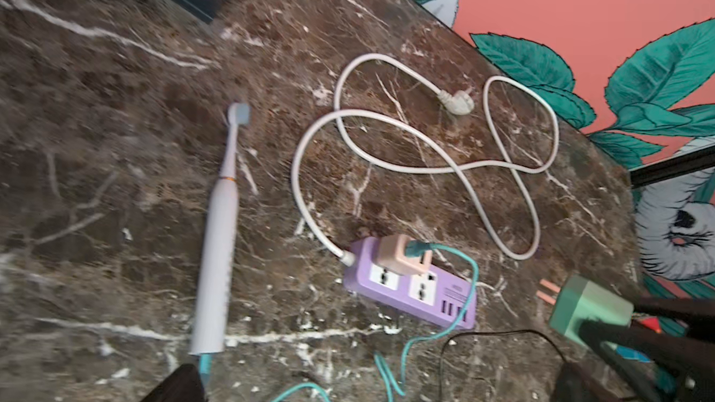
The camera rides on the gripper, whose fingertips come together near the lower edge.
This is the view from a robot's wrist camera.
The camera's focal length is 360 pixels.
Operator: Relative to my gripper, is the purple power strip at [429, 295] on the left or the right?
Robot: From what I can see, right.
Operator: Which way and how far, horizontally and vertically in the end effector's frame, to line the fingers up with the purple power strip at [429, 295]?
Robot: Move 6 centimetres to the right and 19 centimetres down.
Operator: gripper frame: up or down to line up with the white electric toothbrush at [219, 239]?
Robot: Go down.
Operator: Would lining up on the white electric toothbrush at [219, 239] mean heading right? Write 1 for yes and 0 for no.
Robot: 0
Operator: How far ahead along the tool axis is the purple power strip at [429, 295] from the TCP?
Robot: Approximately 23 centimetres.
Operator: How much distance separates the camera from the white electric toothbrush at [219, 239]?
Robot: The depth is 30 centimetres.
